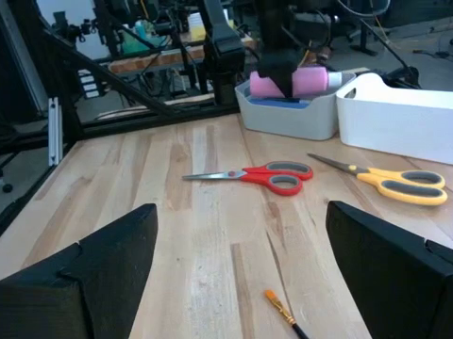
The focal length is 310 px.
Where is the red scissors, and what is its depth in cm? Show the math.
Location: (279, 172)
Endpoints: (183, 178), (310, 178)
Size in the image = 310 - 183 = 127 px
Real size ~ 19.1 cm
Depth = focal length * real size / size in the image = 310 * 19.1 / 127 = 46.6 cm
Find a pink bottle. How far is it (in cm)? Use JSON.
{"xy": [312, 79], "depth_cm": 55.4}
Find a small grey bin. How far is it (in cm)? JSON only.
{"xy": [309, 122], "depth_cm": 51.3}
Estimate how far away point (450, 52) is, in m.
3.537
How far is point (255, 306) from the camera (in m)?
0.276
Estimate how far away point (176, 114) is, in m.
0.704
